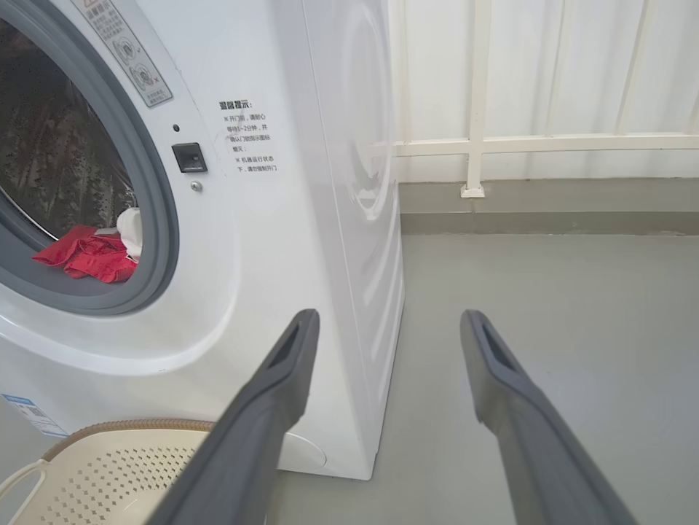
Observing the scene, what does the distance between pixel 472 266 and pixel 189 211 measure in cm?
66.5

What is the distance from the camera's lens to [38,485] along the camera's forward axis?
416mm

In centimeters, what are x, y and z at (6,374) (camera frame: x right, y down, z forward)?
(-46.1, 15.1, 49.2)

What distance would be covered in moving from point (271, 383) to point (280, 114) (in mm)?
184

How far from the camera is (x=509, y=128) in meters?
0.88

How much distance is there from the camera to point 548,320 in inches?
25.61

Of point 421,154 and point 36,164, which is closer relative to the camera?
point 36,164

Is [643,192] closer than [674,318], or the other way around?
[674,318]

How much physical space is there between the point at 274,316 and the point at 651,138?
1.00 metres

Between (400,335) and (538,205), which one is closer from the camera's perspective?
(400,335)

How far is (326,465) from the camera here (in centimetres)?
44.3

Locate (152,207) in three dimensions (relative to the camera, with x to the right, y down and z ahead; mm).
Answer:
(-158, -44, 296)

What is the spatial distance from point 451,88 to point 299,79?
0.75m

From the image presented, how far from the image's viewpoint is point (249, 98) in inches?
8.41

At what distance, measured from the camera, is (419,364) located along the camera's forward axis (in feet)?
2.00

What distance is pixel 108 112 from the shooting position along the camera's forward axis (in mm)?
258

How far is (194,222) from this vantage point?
298 mm

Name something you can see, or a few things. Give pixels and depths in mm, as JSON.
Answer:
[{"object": "white ribbed wall", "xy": [568, 66], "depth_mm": 776}]
